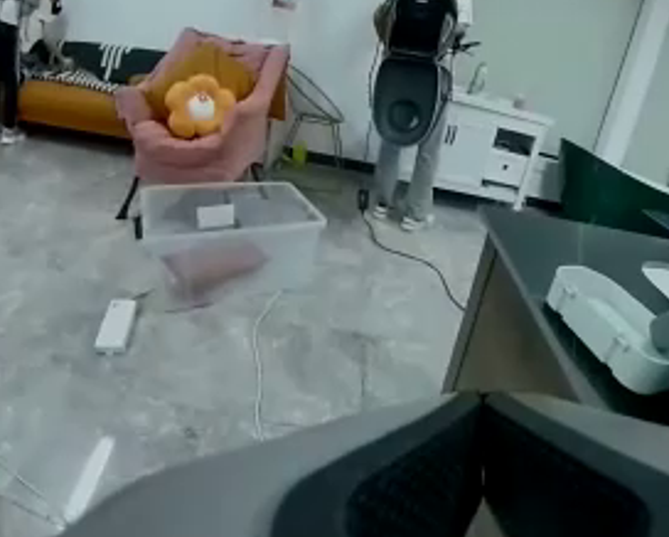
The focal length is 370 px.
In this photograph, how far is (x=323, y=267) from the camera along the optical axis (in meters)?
1.70

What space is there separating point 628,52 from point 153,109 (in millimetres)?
3460

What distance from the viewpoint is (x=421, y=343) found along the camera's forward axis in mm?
1335

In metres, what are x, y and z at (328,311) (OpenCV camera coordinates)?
(-0.025, 0.162, 1.455)

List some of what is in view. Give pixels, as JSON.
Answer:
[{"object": "tray", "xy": [618, 316]}]

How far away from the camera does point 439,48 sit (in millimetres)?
1501

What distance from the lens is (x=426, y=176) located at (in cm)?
197.4

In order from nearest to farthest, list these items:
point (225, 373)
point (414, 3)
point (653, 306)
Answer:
1. point (653, 306)
2. point (225, 373)
3. point (414, 3)

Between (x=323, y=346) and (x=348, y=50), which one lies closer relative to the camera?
(x=323, y=346)

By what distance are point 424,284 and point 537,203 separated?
1.74 meters

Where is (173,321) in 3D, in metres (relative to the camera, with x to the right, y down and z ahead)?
(-0.545, 0.181, 1.316)

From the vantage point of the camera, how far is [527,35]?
225.1 cm

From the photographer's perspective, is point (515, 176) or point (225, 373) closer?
point (225, 373)

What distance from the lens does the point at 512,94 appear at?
8.204ft

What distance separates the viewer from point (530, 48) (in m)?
2.29

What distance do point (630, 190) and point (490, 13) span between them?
5.659ft

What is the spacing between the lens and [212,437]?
3.214ft

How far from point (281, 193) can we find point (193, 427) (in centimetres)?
102.5
